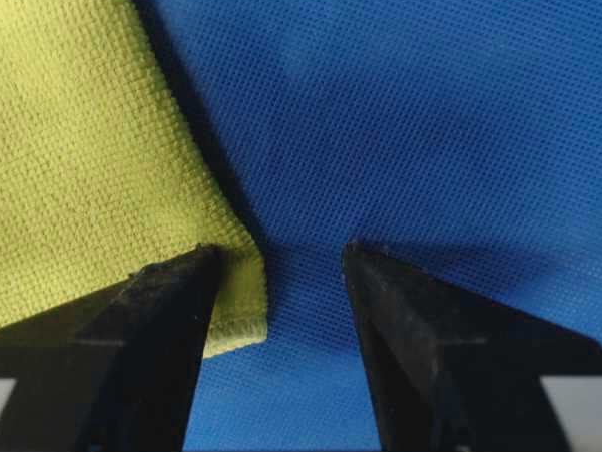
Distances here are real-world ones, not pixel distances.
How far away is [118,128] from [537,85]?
0.318ft

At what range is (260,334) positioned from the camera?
16.9 centimetres

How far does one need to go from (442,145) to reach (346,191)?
0.082ft

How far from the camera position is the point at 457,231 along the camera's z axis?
0.516 ft

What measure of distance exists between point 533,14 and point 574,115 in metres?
0.025

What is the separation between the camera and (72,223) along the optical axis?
6.17 inches

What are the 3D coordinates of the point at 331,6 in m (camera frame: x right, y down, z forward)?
(0.007, -0.050, 0.148)

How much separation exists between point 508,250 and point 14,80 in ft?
0.408

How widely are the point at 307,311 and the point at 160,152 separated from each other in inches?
2.09

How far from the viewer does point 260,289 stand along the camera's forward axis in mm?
172

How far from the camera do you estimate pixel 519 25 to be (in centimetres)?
14.7

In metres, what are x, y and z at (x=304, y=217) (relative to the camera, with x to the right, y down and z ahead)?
(0.001, -0.002, 0.159)

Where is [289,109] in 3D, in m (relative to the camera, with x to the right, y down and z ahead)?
(-0.003, -0.028, 0.154)

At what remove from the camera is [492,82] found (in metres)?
0.150

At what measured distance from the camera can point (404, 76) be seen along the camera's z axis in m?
0.151

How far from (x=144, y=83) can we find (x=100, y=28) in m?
0.015

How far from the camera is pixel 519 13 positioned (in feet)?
0.482

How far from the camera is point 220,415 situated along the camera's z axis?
17.2 cm
